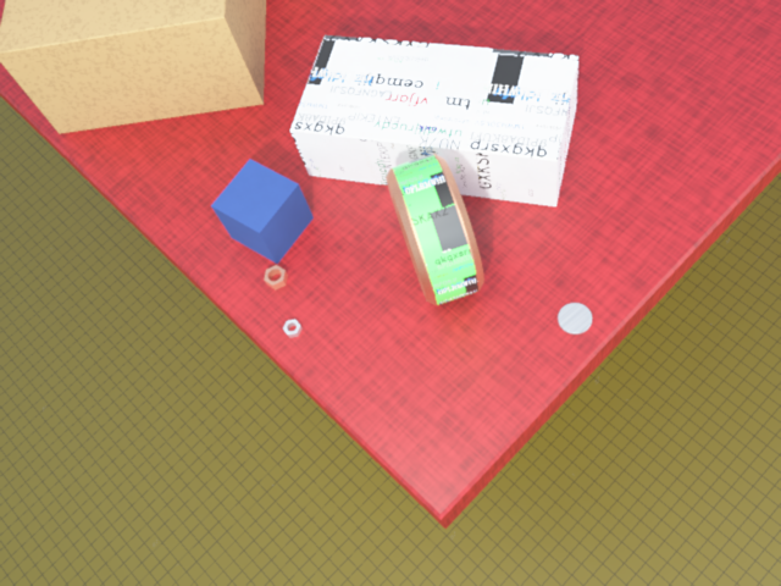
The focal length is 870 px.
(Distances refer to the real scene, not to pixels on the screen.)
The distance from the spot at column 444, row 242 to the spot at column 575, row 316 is 4.0 in.
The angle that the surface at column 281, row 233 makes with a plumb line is 0°.
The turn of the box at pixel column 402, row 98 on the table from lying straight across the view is 14°.
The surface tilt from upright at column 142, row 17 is 90°.
